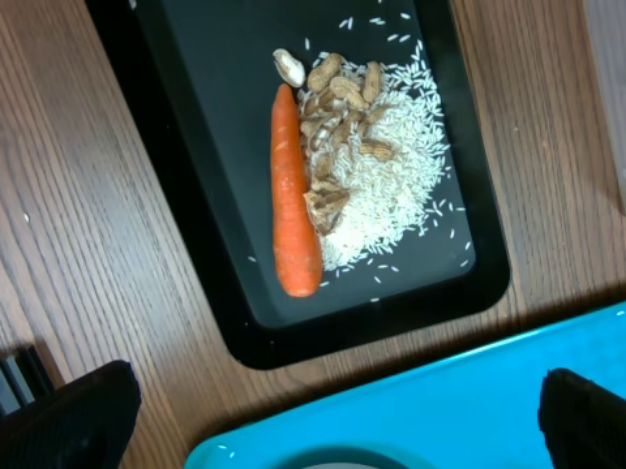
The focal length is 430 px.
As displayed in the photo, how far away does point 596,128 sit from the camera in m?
0.267

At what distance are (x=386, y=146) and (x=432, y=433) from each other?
0.227 metres

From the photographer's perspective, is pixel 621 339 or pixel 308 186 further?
pixel 621 339

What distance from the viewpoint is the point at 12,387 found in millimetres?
328

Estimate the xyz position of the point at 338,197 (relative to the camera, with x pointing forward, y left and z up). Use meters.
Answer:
(0.262, -0.016, 0.023)

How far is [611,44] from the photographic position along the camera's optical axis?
9.11 inches

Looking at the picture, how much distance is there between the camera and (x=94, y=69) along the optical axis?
28.3 centimetres

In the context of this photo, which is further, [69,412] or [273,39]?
[273,39]

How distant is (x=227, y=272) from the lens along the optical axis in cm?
30.0

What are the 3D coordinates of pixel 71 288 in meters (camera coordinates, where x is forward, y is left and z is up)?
(0.322, 0.177, -0.040)

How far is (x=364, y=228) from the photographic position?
28.4 centimetres

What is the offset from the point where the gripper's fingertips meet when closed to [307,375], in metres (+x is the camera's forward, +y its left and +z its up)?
(0.230, 0.010, -0.074)

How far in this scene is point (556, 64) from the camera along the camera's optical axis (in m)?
0.260

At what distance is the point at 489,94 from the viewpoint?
0.267 meters

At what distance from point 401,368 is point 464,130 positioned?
0.587 feet

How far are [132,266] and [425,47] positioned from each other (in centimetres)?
25.0

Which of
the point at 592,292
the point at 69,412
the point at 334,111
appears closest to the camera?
the point at 69,412

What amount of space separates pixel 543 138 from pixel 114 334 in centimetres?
33.8

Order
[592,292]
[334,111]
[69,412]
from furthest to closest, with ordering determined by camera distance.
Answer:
[592,292], [334,111], [69,412]

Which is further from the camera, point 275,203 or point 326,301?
point 326,301

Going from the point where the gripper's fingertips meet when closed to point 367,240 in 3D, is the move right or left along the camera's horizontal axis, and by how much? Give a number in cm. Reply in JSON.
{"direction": "right", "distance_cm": 3.2}

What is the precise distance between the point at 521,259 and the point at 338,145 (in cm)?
15.4

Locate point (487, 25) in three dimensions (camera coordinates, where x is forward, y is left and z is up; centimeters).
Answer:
(25.8, -10.9, 13.1)

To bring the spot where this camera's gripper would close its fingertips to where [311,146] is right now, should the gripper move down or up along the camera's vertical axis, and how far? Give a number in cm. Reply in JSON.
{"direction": "up", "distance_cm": 8.9}

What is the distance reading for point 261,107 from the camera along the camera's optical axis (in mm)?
278

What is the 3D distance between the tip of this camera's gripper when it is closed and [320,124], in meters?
0.196

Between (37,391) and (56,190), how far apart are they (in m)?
0.155
